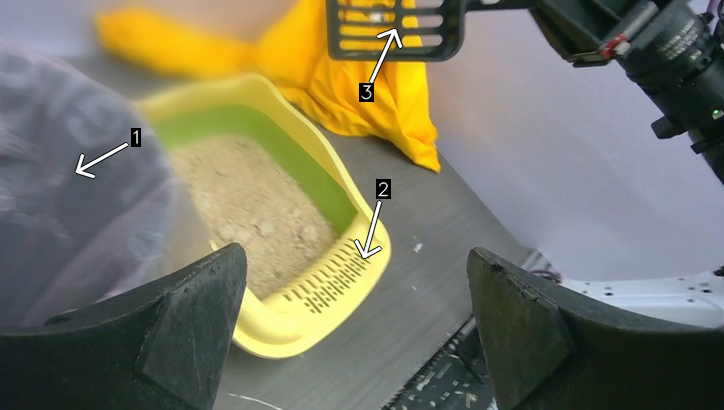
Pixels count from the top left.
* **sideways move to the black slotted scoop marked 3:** right: 30 mm
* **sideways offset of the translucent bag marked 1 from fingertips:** left: 201 mm
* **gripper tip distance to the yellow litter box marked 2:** 357 mm
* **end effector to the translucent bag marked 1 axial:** 105 mm
